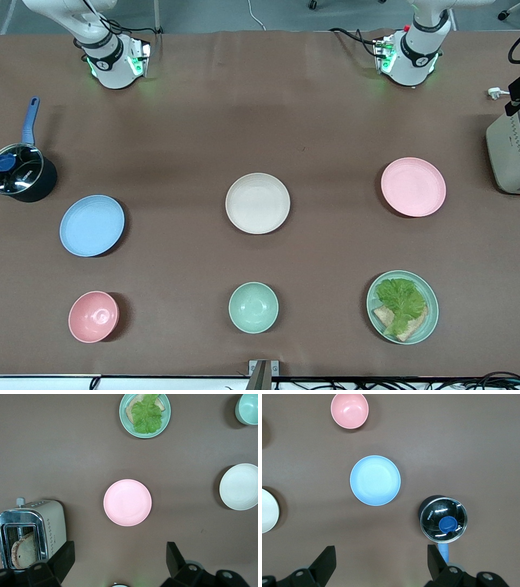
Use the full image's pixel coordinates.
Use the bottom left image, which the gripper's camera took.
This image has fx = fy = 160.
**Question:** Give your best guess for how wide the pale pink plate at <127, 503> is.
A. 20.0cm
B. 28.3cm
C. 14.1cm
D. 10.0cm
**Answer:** A

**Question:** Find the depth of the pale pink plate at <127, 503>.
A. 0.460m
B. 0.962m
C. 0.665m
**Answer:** C

